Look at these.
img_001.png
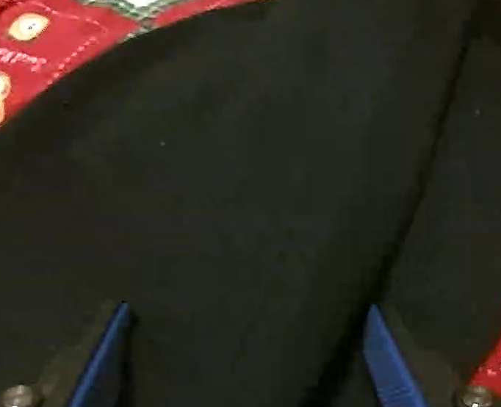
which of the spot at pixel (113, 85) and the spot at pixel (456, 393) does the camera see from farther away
spot at pixel (113, 85)
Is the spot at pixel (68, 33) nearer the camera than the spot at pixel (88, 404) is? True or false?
False
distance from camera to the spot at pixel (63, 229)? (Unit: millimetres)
125
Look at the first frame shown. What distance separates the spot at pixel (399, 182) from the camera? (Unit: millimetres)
132
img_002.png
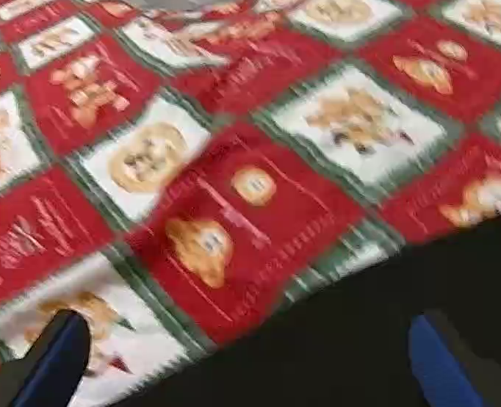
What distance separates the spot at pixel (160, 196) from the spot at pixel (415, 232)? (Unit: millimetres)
128
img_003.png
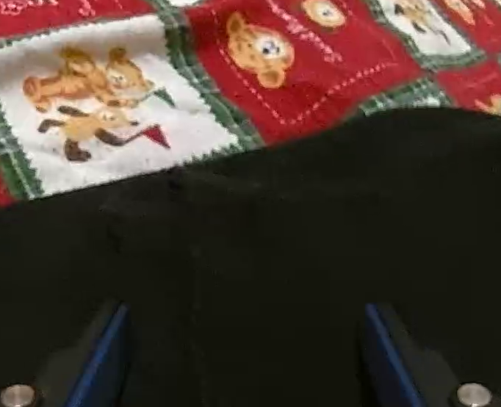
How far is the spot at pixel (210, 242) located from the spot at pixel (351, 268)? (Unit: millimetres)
41
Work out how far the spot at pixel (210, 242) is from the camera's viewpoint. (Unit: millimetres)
123
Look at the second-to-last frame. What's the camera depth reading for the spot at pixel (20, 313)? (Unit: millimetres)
198
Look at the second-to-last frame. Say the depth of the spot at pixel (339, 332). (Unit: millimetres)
160
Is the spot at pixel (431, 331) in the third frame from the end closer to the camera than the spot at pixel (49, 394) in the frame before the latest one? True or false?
False
